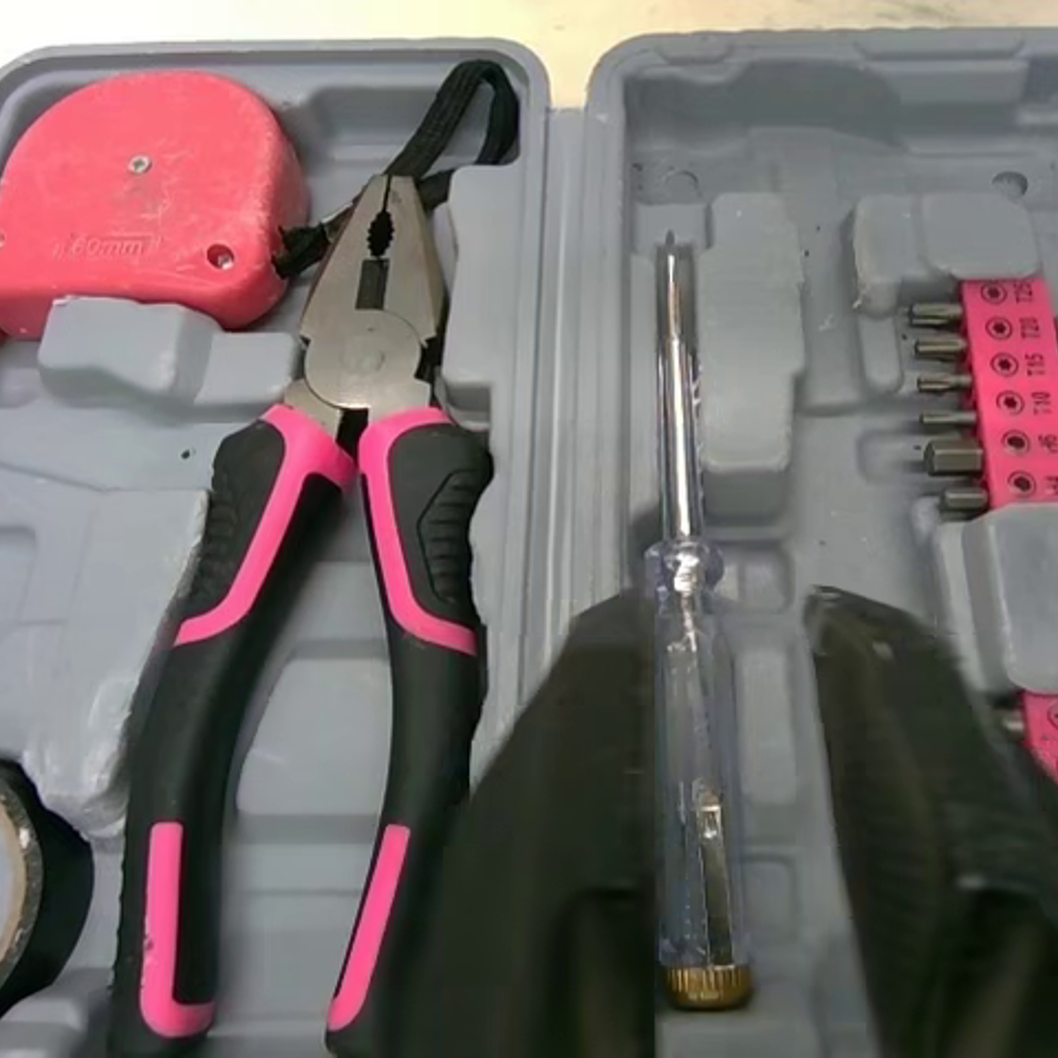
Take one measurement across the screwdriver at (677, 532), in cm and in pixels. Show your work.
True size ≈ 12.9 cm
Edges: (659, 248), (708, 1007)
Size in pixels = √((708 - 659)² + (1007 - 248)²) = 761 px
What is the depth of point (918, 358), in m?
0.162
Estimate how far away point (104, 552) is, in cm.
14.4
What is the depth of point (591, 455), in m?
0.145
